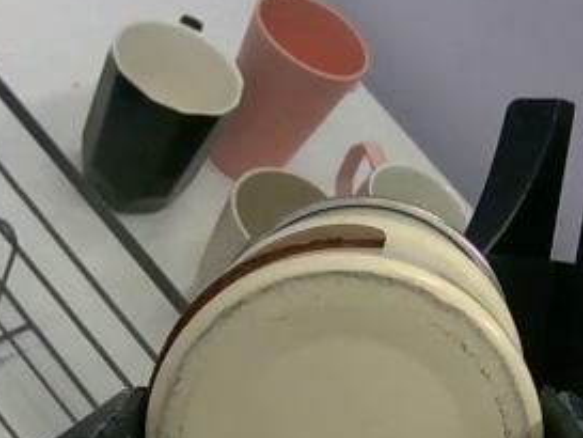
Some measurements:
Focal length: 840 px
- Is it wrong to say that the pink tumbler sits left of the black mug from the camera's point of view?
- yes
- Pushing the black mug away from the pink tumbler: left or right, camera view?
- left
